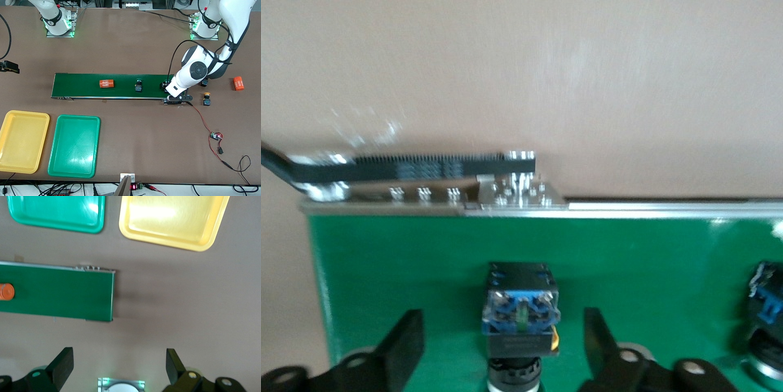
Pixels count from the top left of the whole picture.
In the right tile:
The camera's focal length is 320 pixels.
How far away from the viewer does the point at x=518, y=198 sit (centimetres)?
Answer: 18.5 cm
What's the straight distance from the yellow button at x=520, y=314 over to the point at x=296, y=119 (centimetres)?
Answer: 18.6 cm
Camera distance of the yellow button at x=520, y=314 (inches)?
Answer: 6.2 in
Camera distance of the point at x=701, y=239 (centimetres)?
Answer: 18.5 cm
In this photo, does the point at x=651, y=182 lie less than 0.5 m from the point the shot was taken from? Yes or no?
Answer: Yes
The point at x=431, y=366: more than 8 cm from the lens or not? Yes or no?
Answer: Yes
